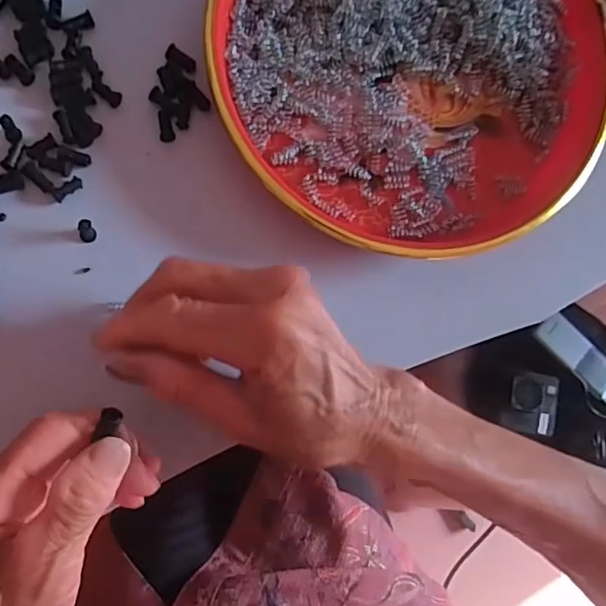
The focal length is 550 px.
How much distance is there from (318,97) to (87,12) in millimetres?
133

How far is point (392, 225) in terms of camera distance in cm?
31.6

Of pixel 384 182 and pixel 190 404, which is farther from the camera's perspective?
pixel 384 182

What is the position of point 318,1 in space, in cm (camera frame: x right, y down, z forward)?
(0.7, -16.3, 32.2)

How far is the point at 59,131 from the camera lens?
0.287 meters

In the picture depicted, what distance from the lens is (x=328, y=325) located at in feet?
0.720

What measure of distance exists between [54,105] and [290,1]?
140mm

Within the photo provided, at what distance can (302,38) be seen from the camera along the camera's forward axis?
31.9 centimetres

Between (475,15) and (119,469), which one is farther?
(475,15)

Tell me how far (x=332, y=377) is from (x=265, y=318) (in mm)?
37

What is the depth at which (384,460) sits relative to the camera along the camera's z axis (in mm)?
235

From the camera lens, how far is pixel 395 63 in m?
0.331

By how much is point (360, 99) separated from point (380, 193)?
0.053 metres

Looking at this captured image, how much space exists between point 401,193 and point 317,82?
7.7cm

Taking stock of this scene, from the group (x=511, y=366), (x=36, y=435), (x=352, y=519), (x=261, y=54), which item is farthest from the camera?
(x=511, y=366)

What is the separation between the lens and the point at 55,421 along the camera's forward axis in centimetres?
20.5

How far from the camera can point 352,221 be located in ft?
1.031

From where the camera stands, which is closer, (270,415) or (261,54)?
(270,415)

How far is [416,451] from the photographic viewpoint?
9.25 inches

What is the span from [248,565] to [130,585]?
0.297 ft

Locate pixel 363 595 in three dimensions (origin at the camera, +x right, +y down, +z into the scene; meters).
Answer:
(0.045, 0.221, 0.400)

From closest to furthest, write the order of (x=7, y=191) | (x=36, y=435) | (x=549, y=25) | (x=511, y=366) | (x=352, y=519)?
(x=36, y=435), (x=7, y=191), (x=549, y=25), (x=352, y=519), (x=511, y=366)

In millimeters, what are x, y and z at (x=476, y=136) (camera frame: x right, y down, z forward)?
(97, -93, 336)
